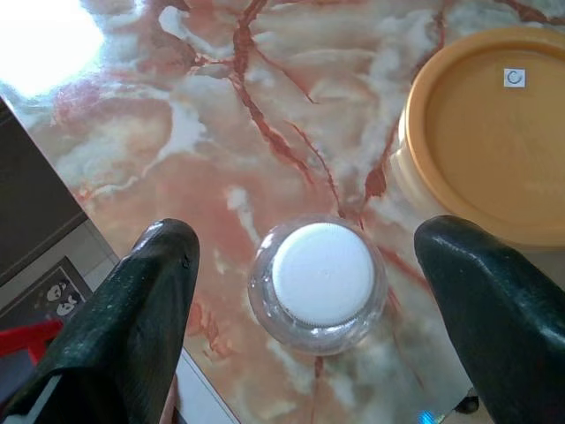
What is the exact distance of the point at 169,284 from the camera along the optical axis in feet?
0.253

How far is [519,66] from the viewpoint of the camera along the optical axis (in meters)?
0.205

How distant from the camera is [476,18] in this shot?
0.275 meters

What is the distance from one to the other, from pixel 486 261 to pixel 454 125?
0.146m

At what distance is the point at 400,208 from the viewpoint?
9.32 inches

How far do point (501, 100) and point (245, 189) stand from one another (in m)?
0.162

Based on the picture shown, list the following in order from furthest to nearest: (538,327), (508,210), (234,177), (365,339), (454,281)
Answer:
1. (234,177)
2. (365,339)
3. (508,210)
4. (454,281)
5. (538,327)

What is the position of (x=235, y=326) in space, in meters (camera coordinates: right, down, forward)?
(-0.033, 0.072, 0.223)

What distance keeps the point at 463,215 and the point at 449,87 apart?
7.3cm

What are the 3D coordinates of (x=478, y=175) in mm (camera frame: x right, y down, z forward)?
(101, -18, 192)

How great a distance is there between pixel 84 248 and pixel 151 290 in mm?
1121

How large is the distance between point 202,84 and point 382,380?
0.237m

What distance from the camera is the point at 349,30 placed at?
27.9 cm

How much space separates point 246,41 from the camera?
282mm

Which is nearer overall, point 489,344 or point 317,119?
point 489,344

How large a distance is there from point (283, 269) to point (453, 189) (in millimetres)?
98

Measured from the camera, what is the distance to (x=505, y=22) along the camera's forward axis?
0.273 meters

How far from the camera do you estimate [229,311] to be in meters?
0.226

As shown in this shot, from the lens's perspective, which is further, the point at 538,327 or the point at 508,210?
the point at 508,210

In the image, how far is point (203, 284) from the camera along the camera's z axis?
0.231 m

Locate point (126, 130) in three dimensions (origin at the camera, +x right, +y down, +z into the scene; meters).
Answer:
(-0.120, -0.059, 0.268)

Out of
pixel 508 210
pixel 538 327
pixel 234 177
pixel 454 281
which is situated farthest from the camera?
pixel 234 177
